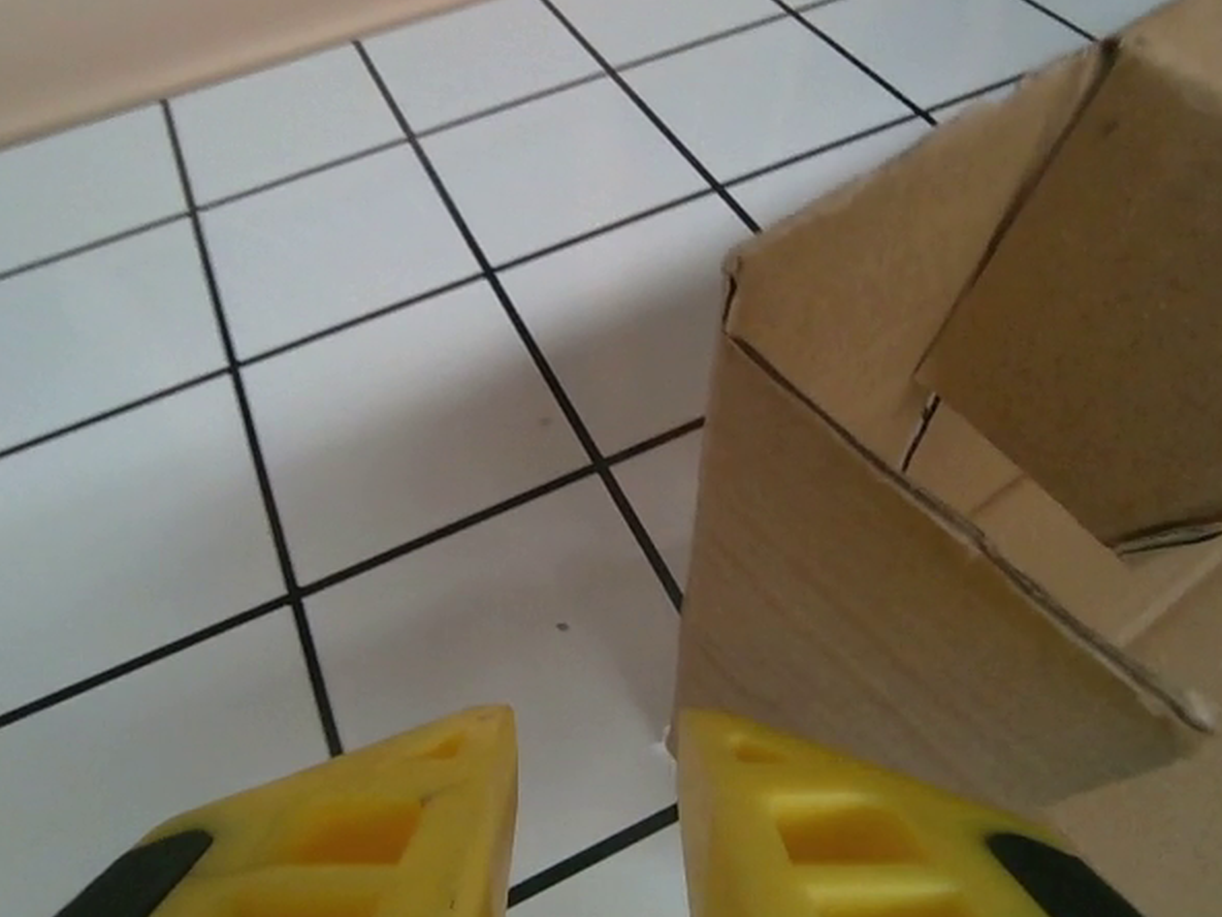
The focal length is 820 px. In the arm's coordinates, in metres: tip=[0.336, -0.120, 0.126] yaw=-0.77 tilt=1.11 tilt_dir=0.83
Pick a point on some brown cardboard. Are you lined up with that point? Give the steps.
Brown cardboard: at (1095, 348)
Spot straight below the gripper: (629, 907)
Error right in the image ≈ 0.065 m
Error up in the image ≈ 0.044 m
Image right, in the arm's axes = (cos(yaw), sin(yaw)) = (cos(-0.77), sin(-0.77)) = (0.718, -0.696)
Image up, in the arm's axes = (-sin(yaw), cos(yaw)) = (0.696, 0.718)
Move = error right * image right + error up * image up = 0.065 * (0.718, -0.696) + 0.044 * (0.696, 0.718) = (0.077, -0.014) m
Goal = tip + move = (0.336, -0.120) + (0.077, -0.014) = (0.413, -0.134) m
Distance to move = sqrt(0.077^2 + (-0.014)^2) = 0.078 m
Lined up (within 0.02 m)? 0.078 >= 0.02, so no
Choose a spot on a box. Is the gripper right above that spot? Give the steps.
Box: at (940, 647)
Spot straight below the gripper: (629, 907)
Error right in the image ≈ 0.037 m
Error up in the image ≈ 0.007 m
Image right, in the arm's axes = (cos(yaw), sin(yaw)) = (cos(-0.77), sin(-0.77)) = (0.718, -0.696)
Image up, in the arm's axes = (-sin(yaw), cos(yaw)) = (0.696, 0.718)
Move = error right * image right + error up * image up = 0.037 * (0.718, -0.696) + 0.007 * (0.696, 0.718) = (0.031, -0.021) m
Goal = tip + move = (0.336, -0.120) + (0.031, -0.021) = (0.367, -0.141) m
Distance to move = sqrt(0.031^2 + (-0.021)^2) = 0.037 m
Lined up (within 0.02 m)? 0.037 >= 0.02, so no
